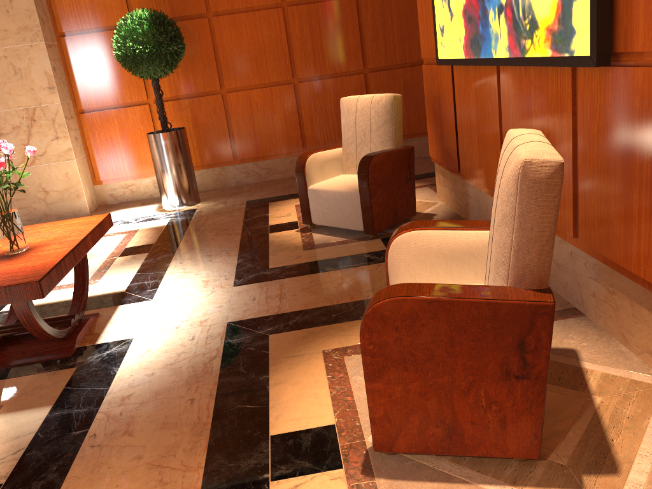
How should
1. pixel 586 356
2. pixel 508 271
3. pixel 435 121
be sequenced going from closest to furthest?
pixel 508 271 < pixel 586 356 < pixel 435 121

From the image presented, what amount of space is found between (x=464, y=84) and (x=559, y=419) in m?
2.31

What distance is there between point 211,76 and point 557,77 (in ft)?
14.6

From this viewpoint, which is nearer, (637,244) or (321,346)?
(637,244)

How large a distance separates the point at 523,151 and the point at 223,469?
143 cm

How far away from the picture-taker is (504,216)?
5.47 ft

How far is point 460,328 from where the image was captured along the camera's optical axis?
1.65 m

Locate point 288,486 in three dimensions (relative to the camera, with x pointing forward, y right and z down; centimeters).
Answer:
(181, -12, 85)

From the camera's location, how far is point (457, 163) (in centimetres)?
404

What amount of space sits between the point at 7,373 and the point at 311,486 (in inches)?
73.0

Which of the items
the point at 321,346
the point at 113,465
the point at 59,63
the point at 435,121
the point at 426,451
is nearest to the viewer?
the point at 426,451

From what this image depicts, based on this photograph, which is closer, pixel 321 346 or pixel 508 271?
pixel 508 271

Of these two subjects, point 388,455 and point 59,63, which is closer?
point 388,455

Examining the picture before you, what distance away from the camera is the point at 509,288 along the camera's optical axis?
1.66 m

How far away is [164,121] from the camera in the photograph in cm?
568

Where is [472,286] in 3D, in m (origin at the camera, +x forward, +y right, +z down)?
(1.69, 0.44, 0.19)

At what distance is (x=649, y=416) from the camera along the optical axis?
190 cm

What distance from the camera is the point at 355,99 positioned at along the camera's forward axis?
4384 mm

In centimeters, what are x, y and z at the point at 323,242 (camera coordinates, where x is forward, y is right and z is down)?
(413, -2, 15)

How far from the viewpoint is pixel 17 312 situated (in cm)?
263

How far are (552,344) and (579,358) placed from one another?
0.46 ft

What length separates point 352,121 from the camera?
440cm

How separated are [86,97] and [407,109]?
3.54 metres
